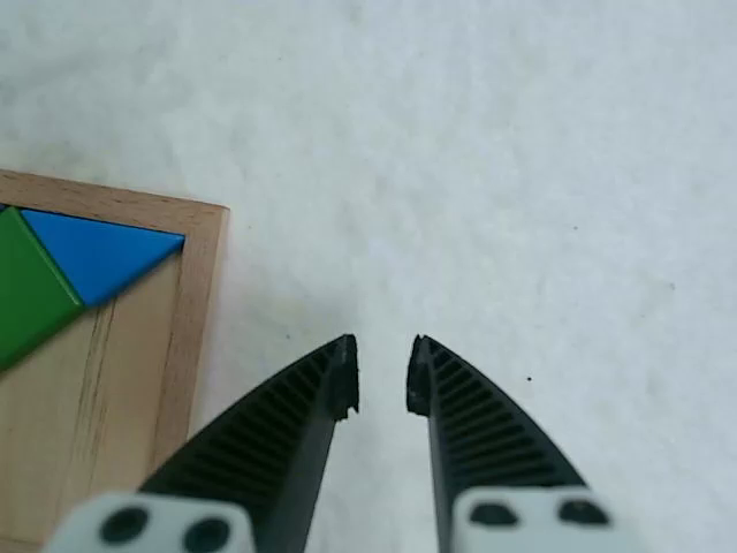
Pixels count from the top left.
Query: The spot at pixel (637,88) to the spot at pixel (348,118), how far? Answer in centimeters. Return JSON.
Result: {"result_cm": 8.8}
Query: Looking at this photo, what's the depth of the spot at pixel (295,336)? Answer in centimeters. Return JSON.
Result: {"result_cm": 15.6}
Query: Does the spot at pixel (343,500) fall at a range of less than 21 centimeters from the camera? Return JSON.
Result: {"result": true}
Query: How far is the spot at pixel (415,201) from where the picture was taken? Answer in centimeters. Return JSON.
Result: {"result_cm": 15.7}
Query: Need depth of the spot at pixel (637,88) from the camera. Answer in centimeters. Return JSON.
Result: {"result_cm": 15.8}
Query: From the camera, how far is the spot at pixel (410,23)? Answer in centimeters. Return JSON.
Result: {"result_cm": 15.8}
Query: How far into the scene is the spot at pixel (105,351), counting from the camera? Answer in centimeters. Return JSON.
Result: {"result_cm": 15.3}
